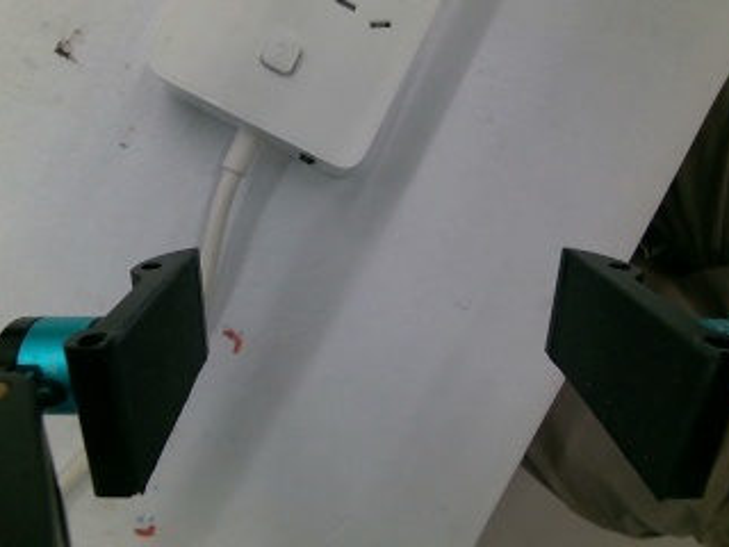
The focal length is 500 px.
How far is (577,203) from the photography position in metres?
0.23

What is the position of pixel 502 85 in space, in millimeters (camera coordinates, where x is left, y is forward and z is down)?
(-59, 216, -81)

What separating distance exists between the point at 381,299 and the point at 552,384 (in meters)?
0.09

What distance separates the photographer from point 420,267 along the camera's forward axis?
0.22 metres

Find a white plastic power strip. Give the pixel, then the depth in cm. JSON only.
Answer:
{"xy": [308, 69], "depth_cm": 17.6}

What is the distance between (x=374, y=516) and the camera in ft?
0.76

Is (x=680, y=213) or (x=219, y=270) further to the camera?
(x=680, y=213)

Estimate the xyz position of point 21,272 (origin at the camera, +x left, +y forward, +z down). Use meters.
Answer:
(0.143, 0.197, 0.000)

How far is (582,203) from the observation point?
22.7cm

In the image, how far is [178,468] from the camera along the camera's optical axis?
215 millimetres

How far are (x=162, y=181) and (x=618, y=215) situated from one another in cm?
20.1

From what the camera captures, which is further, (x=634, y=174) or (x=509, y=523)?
(x=509, y=523)

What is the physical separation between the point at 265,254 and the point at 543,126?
133 mm

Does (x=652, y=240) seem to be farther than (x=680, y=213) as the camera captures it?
Yes

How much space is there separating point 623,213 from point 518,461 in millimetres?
125

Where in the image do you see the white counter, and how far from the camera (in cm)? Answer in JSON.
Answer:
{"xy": [422, 229], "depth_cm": 21.8}

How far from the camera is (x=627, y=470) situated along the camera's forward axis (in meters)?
0.36

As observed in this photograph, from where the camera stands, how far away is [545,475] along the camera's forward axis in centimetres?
41.1

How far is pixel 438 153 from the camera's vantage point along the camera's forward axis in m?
0.22
